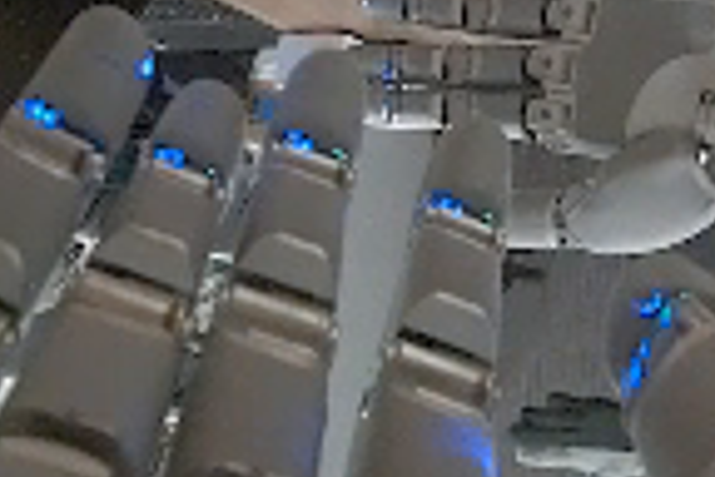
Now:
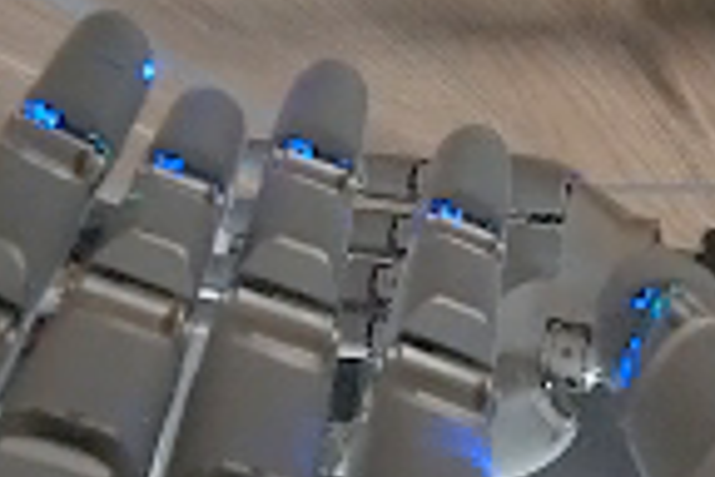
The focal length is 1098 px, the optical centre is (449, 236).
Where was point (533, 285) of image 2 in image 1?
[685, 60]
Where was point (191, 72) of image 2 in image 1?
out of view
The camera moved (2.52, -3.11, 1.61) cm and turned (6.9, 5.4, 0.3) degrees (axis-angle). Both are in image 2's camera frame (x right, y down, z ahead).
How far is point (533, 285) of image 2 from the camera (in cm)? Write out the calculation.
In image 1: (685, 60)
Lens distortion: small, but non-square pixels can throw off triangulation
Estimated depth: about 48.1 cm
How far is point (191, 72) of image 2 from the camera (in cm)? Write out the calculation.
In image 1: out of view, so can't triangulate
Estimated depth: about 56.7 cm
